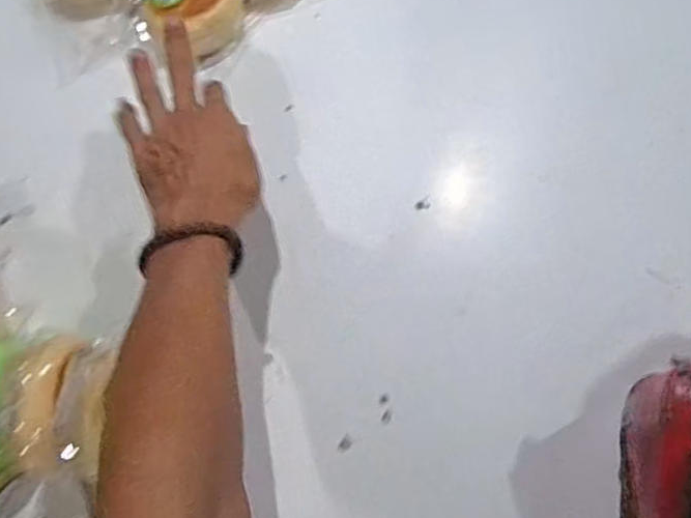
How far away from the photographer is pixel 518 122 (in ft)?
1.796

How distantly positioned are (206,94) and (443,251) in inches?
8.75

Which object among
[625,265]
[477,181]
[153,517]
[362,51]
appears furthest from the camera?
[362,51]

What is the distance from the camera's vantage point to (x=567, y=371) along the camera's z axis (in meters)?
0.465

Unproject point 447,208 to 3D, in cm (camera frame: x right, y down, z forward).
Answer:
(9.0, -4.3, 52.2)

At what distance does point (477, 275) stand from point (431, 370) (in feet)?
0.284

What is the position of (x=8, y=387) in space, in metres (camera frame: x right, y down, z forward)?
(-0.210, 0.084, 0.449)

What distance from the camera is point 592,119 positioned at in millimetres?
525

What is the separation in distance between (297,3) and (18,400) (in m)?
0.403

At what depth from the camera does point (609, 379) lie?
0.460m

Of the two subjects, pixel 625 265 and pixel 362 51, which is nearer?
pixel 625 265

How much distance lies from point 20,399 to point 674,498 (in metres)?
0.422

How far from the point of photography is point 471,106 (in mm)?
568

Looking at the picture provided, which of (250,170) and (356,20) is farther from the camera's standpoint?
(356,20)

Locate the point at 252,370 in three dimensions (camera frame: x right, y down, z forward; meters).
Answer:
(-0.067, 0.087, 0.505)

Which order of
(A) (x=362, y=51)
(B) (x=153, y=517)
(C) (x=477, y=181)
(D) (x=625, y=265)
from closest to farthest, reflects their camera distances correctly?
(B) (x=153, y=517) < (D) (x=625, y=265) < (C) (x=477, y=181) < (A) (x=362, y=51)

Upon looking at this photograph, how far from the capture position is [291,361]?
0.504m

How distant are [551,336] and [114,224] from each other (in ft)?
1.226

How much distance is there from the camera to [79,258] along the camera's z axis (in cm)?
55.4

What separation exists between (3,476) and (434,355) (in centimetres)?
31.8

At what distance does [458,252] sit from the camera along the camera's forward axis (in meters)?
0.507

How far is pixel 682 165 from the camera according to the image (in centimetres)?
49.3

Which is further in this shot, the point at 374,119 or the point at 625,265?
the point at 374,119
